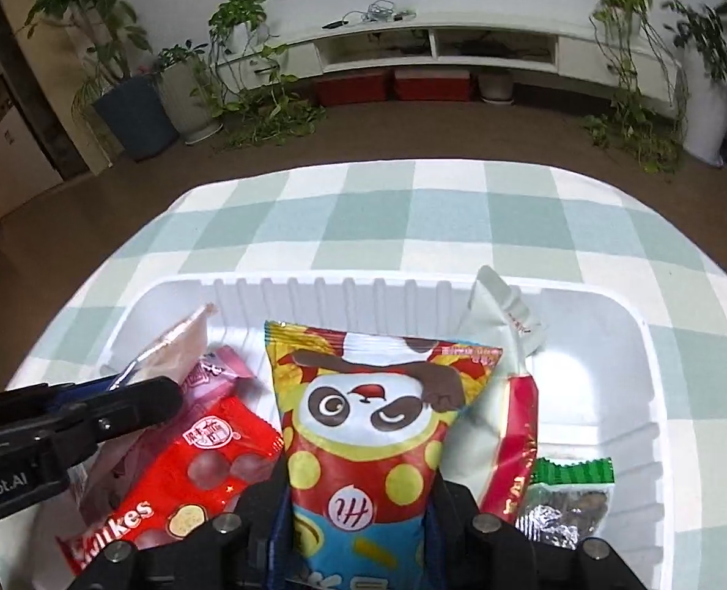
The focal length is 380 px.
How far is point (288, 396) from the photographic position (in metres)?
0.102

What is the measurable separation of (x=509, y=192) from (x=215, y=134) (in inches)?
80.50

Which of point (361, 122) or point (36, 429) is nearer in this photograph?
point (36, 429)

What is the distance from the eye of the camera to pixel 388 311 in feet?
0.584

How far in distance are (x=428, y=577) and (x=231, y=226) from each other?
264 millimetres

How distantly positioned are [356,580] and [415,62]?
176.4 cm

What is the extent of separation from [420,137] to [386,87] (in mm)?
501

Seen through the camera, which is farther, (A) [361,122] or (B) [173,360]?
(A) [361,122]

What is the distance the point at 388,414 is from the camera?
9.1cm

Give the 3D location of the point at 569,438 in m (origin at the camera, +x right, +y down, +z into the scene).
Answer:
(0.086, 0.056, 0.129)

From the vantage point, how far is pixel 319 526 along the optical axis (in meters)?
0.080

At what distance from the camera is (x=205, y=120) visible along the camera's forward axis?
1770 mm

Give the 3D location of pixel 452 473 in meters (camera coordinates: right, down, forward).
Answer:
(0.029, 0.055, 0.106)

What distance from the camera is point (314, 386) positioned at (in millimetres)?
103

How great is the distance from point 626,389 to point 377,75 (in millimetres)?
1808

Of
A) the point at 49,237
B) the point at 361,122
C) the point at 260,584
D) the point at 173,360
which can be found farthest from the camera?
the point at 49,237

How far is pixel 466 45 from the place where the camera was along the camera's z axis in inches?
55.04

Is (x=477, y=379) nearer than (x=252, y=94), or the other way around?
(x=477, y=379)

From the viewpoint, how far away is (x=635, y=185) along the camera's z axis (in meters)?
1.017

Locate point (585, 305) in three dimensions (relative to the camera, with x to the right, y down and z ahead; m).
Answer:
(0.097, 0.001, 0.144)

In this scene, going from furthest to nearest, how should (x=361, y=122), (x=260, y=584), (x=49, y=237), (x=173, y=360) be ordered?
(x=49, y=237) → (x=361, y=122) → (x=173, y=360) → (x=260, y=584)

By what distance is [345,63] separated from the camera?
1503mm

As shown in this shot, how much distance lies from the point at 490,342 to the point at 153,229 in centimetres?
30.9
